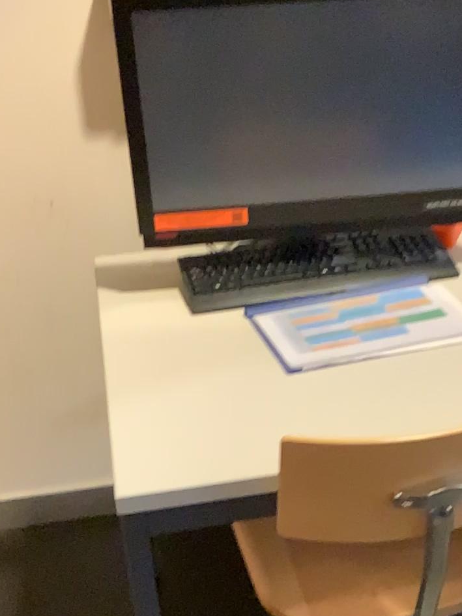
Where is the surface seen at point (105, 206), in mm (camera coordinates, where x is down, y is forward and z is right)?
(-206, 2167, -256)

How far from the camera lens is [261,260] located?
1.75m

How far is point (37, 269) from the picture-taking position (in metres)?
2.20

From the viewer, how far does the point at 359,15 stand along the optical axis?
1595mm

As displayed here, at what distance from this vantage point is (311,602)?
1410 millimetres

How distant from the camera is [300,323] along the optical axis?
1.56 m

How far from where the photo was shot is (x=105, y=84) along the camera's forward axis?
2073mm

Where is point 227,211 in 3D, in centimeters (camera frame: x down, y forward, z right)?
(-16, 171, 0)

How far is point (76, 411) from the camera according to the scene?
7.72ft

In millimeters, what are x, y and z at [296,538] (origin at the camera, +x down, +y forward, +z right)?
(277, 1233, 78)

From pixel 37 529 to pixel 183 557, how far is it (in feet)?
1.25

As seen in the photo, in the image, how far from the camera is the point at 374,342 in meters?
1.50

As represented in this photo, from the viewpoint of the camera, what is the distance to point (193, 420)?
1337 mm
